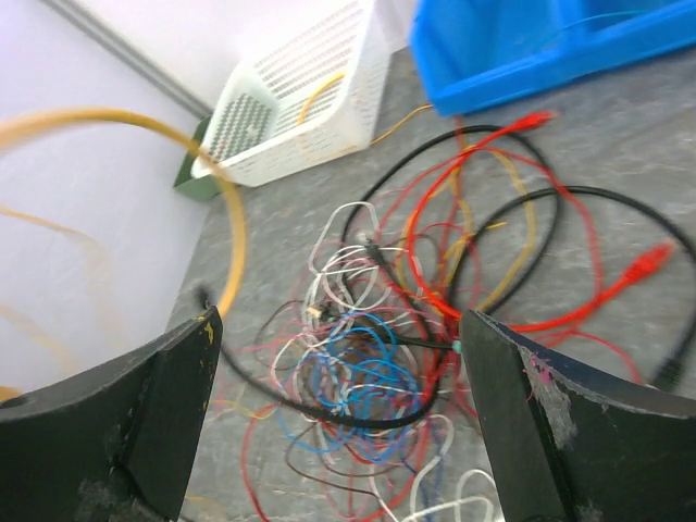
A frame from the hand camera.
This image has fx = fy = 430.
For this image, determine the depth of the spot at x=624, y=436. In mm, please. No need to be exact.
Answer: 63 millimeters
For this photo, is the spot at x=383, y=326 or the spot at x=359, y=134 closer to the camera?
Answer: The spot at x=383, y=326
what depth is the spot at x=363, y=481 at
In mm, please. No need to be exact.
Answer: 394 millimeters
Does the spot at x=655, y=198 lie farther from the camera than the spot at x=91, y=214? Yes or no?
Answer: No
So how far away from us is the spot at x=432, y=384 in this picture in mm? No need to be exact.
Answer: 369 millimeters
